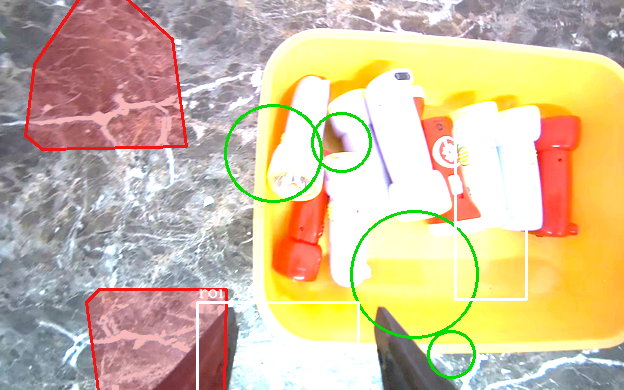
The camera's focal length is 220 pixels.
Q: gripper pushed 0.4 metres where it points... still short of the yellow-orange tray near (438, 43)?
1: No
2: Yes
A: 1: No
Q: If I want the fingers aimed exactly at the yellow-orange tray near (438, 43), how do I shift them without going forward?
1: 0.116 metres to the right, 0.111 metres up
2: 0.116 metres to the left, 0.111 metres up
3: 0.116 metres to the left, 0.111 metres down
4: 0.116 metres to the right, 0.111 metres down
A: 1: 0.116 metres to the right, 0.111 metres up
